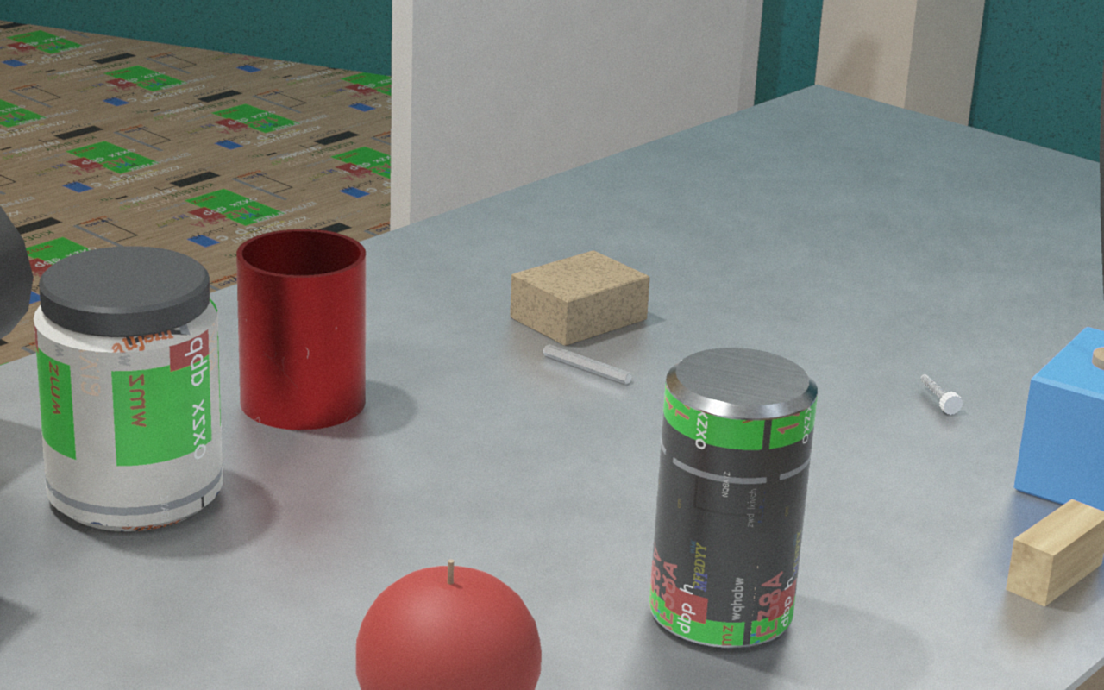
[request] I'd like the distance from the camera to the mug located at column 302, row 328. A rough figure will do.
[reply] 1041 mm
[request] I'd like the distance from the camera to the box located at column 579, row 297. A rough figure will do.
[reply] 1171 mm
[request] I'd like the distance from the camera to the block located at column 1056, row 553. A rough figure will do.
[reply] 926 mm
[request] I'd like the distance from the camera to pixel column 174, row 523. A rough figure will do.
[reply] 969 mm
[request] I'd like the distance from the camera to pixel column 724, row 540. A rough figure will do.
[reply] 862 mm
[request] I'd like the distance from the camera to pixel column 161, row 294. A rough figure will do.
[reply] 928 mm
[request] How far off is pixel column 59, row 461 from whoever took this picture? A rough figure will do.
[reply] 951 mm
